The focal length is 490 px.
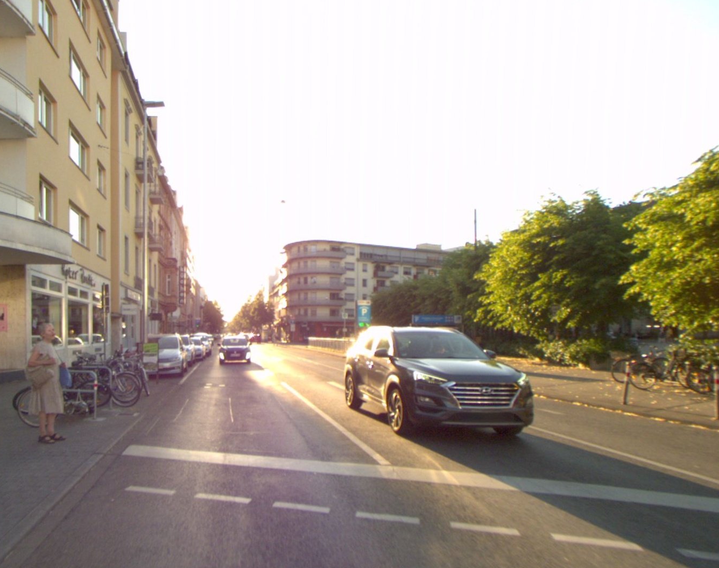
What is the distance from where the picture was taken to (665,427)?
1073 cm

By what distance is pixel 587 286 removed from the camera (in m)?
22.7

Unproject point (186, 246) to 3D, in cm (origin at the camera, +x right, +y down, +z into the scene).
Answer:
(-2741, -610, 7363)

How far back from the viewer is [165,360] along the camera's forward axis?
15961 mm

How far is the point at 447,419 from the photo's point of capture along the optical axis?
7.32 metres

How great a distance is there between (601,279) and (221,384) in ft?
53.3

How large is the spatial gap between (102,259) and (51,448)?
61.1 ft

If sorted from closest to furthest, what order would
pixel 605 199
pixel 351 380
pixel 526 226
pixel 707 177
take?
pixel 351 380, pixel 707 177, pixel 605 199, pixel 526 226

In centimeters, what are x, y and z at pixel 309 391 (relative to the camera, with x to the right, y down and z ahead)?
(-145, 292, 1323)

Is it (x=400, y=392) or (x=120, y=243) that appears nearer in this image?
(x=400, y=392)

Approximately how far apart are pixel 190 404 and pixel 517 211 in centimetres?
2119

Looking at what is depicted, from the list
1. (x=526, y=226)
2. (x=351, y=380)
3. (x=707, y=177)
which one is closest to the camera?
(x=351, y=380)

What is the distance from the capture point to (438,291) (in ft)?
163

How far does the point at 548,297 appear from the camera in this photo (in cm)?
2423

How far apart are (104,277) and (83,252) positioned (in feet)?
12.0

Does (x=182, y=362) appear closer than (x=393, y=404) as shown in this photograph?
No

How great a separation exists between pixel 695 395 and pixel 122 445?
13952 millimetres

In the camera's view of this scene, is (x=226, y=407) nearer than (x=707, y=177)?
Yes

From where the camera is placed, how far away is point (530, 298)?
27031 millimetres

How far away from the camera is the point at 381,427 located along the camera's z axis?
799 centimetres

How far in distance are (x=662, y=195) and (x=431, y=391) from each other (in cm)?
1347

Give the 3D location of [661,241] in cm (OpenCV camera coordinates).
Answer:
(848, -109, 1751)

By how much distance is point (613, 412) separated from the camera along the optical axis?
39.7 feet
